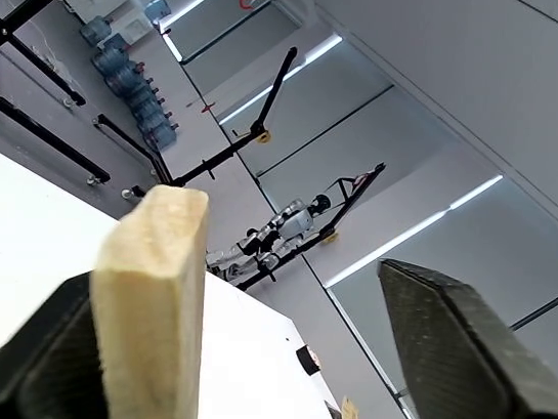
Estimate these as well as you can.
1. What's the camera depth reading for the crossbar at x=151, y=310?
1: 8 cm
2: 5 cm
3: 3 cm
2: 5 cm
2. Report the depth value at the spot at x=553, y=39.
1: 94 cm
2: 171 cm
3: 52 cm
4: 311 cm
2: 171 cm
3. Checking: how far is the spot at x=43, y=240 from my camera right now?
1: 13 cm
2: 21 cm
3: 35 cm
4: 58 cm
3: 35 cm
4. Who's closer to the camera, the spot at x=5, y=200 or the spot at x=544, y=34?
1: the spot at x=5, y=200
2: the spot at x=544, y=34
1: the spot at x=5, y=200
5. Is the spot at x=25, y=245 less than 19 cm out from the lens?
1: No
2: Yes
1: No
6. Is the spot at x=118, y=233 farther from the camera than the spot at x=46, y=240, or is it the other way around?
1: the spot at x=46, y=240
2: the spot at x=118, y=233
1: the spot at x=46, y=240
7. Say how far the spot at x=25, y=245 is from the crossbar at x=151, y=310.
1: 36 cm
2: 7 cm
3: 12 cm
4: 21 cm
1: 36 cm
